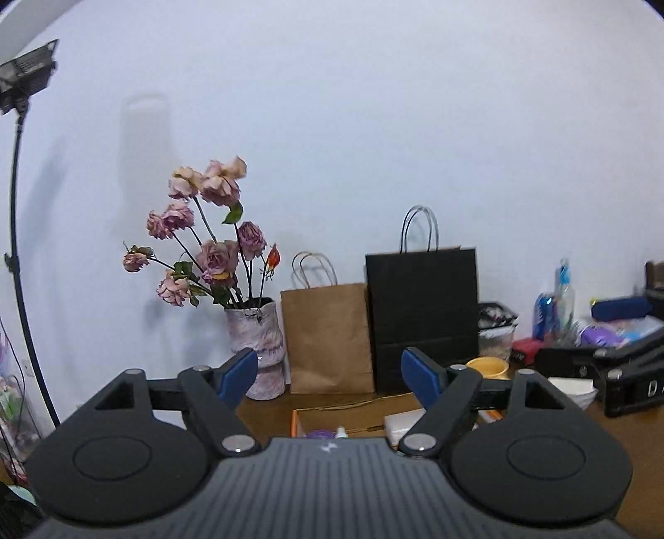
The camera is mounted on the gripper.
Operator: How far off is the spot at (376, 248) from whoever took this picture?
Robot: 0.762 meters
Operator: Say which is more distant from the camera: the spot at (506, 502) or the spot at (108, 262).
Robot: the spot at (108, 262)
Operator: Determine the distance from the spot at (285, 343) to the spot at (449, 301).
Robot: 0.411 meters
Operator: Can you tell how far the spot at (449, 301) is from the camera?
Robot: 0.660 meters
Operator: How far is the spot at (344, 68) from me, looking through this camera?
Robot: 0.701 meters
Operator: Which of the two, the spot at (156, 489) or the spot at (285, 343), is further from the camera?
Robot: the spot at (285, 343)
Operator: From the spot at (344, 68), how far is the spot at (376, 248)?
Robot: 0.505 meters
